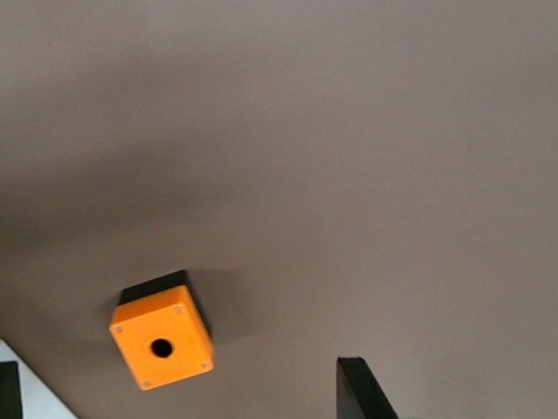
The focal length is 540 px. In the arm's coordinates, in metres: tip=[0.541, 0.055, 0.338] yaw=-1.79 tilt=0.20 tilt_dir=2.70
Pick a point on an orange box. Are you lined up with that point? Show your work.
Orange box: at (160, 332)
Where the gripper would land: (214, 124)
Gap right in the image ≈ -0.049 m
Gap up in the image ≈ -0.179 m
Image right, in the arm's axes = (cos(yaw), sin(yaw)) = (cos(-1.79), sin(-1.79)) = (-0.217, -0.976)
Image up, in the arm's axes = (-sin(yaw), cos(yaw)) = (0.976, -0.217)
Move = gap right · image right + gap up · image up = -0.049 · (-0.217, -0.976) + (-0.179) · (0.976, -0.217) = (-0.164, 0.087) m
New position = tip + move = (0.541, 0.055) + (-0.164, 0.087) = (0.377, 0.142) m
Length of the move = √((-0.164)² + 0.087²) = 0.186 m
Lined up (within 0.02 m)? 0.186 ≥ 0.02, so no
